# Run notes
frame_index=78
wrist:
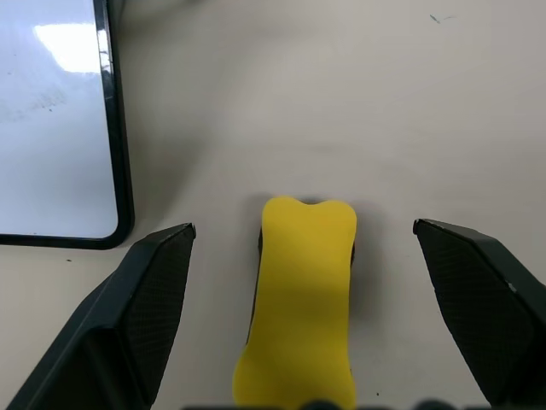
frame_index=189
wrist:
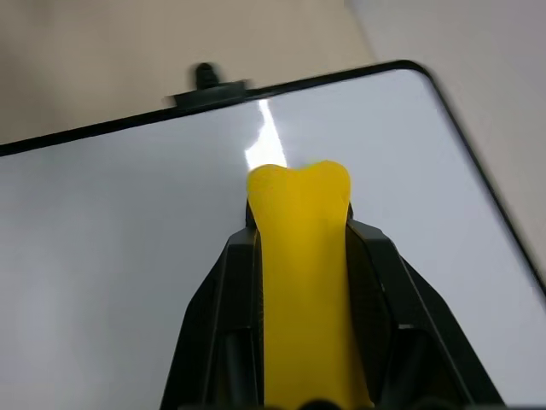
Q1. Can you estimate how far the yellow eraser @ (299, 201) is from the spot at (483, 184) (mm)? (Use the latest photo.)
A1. 78

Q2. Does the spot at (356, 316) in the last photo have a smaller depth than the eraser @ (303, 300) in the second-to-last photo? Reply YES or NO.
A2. YES.

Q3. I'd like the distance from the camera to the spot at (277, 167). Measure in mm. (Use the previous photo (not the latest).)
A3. 145

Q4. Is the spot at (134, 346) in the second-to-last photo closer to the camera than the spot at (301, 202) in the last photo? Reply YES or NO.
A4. YES.

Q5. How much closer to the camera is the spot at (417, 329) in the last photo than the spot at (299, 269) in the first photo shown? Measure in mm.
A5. 58

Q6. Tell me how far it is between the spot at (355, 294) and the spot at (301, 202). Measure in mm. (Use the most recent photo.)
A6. 29

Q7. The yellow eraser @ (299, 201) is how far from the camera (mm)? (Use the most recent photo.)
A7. 98

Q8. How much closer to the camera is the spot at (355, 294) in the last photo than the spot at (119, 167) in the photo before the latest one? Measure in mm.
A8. 43

